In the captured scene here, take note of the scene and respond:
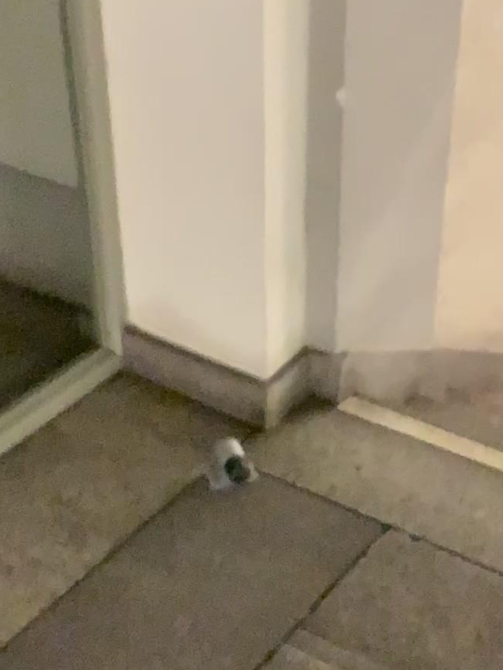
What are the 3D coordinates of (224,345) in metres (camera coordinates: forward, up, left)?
(2.40, -0.02, 0.05)

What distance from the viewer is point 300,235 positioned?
2.29m

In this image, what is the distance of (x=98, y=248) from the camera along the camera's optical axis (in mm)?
2436

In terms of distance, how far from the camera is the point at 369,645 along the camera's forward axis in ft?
6.31

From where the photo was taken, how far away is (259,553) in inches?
83.2

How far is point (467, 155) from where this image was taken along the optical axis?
290cm

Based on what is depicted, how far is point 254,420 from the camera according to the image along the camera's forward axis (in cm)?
243

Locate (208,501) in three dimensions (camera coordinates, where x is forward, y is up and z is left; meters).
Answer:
(2.23, -0.30, 0.08)

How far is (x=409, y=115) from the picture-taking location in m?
2.45

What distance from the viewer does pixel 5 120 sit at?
2.68 m

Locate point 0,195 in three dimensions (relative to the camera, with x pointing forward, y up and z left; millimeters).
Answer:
(2808, 314, 569)

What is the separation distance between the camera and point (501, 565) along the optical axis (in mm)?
2077
